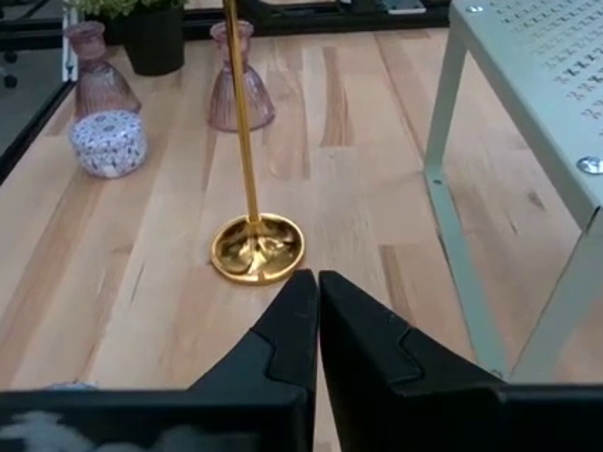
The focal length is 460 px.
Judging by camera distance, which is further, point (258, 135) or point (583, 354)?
point (258, 135)

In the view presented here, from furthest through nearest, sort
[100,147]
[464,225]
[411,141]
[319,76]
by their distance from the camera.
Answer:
[319,76] → [411,141] → [100,147] → [464,225]

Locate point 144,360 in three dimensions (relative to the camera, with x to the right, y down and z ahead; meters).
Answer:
(-0.091, 0.078, 0.267)

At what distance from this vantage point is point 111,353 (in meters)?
0.270

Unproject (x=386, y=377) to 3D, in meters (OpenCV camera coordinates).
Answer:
(0.011, 0.020, 0.062)

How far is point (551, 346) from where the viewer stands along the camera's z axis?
19.4 centimetres

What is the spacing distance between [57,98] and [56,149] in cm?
11.9

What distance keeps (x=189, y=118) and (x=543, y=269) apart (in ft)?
1.145

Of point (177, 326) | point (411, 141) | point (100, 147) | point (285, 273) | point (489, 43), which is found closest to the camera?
point (489, 43)

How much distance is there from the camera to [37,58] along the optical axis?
2761 mm

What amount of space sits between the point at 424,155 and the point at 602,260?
0.258m

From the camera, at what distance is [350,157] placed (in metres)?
0.413

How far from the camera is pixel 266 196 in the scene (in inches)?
14.77

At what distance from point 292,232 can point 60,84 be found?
410 mm

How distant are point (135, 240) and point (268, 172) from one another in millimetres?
125

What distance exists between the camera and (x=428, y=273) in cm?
31.1

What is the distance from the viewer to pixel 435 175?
386 millimetres

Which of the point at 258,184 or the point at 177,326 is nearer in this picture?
the point at 177,326

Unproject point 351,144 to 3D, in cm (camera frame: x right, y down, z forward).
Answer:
(4.6, -7.5, 42.9)

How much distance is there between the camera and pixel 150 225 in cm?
35.4

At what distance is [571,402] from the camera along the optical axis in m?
0.036

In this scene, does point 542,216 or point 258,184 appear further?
point 258,184

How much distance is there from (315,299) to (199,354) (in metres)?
0.200
